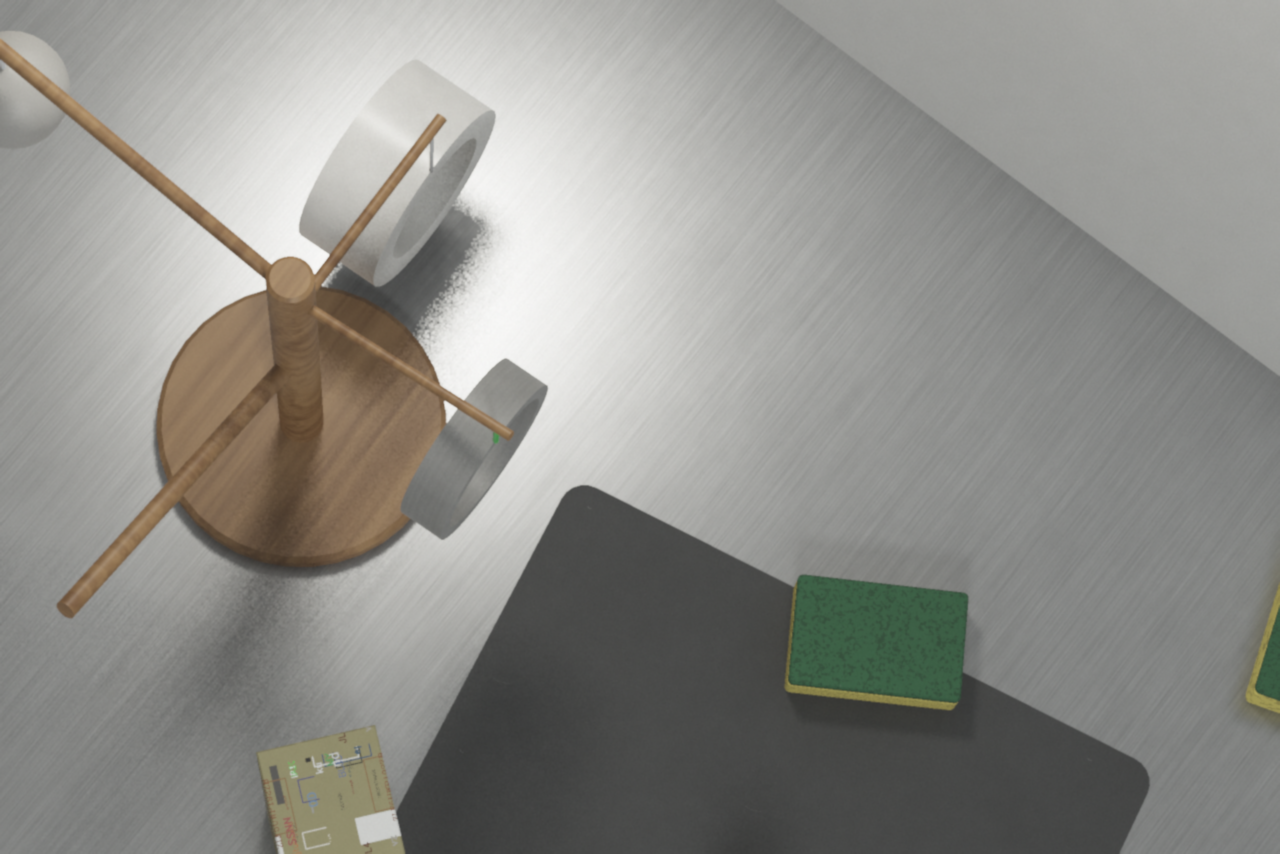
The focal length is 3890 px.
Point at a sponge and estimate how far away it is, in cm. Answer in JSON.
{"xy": [876, 642], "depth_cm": 206.6}
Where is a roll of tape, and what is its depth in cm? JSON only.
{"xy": [473, 450], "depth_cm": 186.2}
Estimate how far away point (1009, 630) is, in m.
2.099
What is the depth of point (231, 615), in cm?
207.4
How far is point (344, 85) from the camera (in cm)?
215.8
